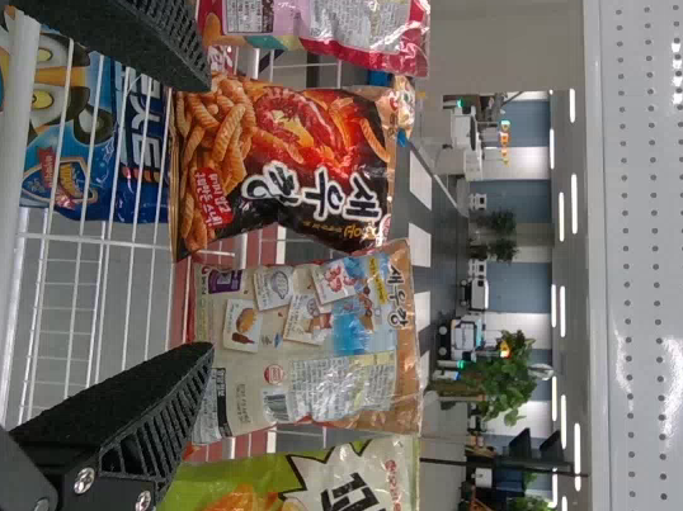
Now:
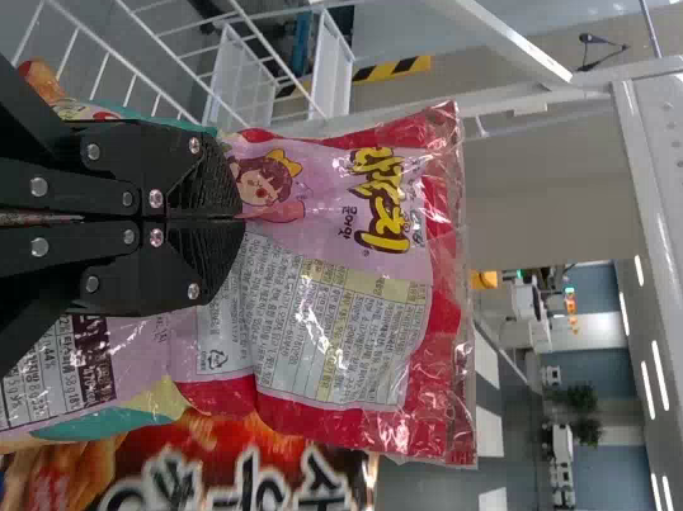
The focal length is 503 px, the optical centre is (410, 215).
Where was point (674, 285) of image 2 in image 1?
[597, 82]
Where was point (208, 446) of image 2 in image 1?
[299, 161]
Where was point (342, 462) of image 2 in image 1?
[373, 184]
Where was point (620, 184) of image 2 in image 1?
[569, 18]
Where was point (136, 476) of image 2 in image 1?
[260, 174]
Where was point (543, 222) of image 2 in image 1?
[494, 50]
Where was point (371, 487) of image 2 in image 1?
[389, 202]
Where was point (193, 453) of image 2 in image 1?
[290, 165]
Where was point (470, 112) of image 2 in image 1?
out of view
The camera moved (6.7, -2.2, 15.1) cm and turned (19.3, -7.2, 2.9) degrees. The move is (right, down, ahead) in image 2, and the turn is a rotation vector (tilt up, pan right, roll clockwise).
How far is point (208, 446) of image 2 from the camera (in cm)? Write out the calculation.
In image 1: (299, 161)
Lens distortion: small
With the camera's turn undone = (299, 161) rotated by (-19.3, 7.2, -2.9) degrees = (364, 336)
Shift in x = 364 − 208 = 156 px
Pixels from centre = 364 − 410 = -46 px
Depth = (focal length × move right − pixels from centre × move ahead) / shift = (503 × 6.7 − (-46) × 15.1) / 156 = (3370.1 − (-694.6)) / 156 = 4064.7 / 156 = 26.1 cm
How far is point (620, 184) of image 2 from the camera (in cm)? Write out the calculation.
In image 1: (569, 18)
Lens distortion: small
With the camera's turn undone = (569, 18) rotated by (-19.3, 7.2, -2.9) degrees = (622, 183)
Shift in x = 622 − 620 = 2 px, too small to triangulate
Estimated depth ≈ 167.8 cm
